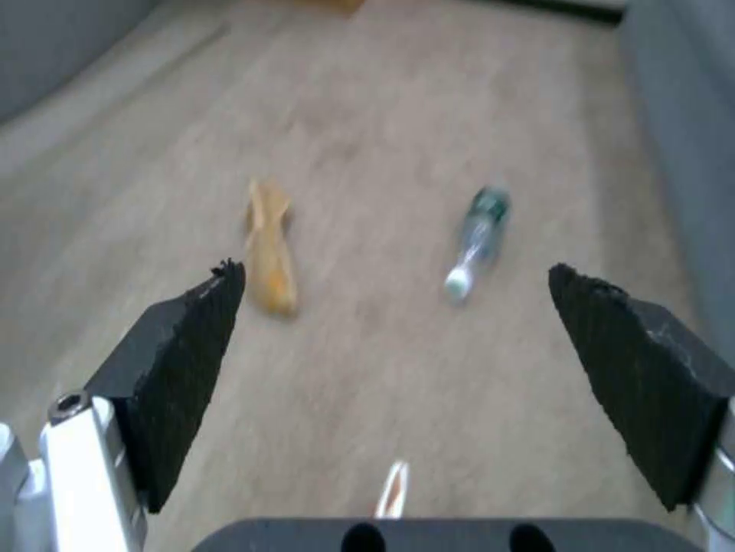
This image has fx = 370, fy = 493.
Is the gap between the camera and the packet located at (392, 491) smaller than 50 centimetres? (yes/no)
Yes
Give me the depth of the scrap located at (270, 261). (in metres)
0.511 metres
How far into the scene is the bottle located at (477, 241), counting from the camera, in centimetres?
54.3 centimetres
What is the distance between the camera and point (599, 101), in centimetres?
92.1 centimetres
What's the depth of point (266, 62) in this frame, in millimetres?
936 millimetres
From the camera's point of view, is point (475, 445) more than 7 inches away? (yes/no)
Yes
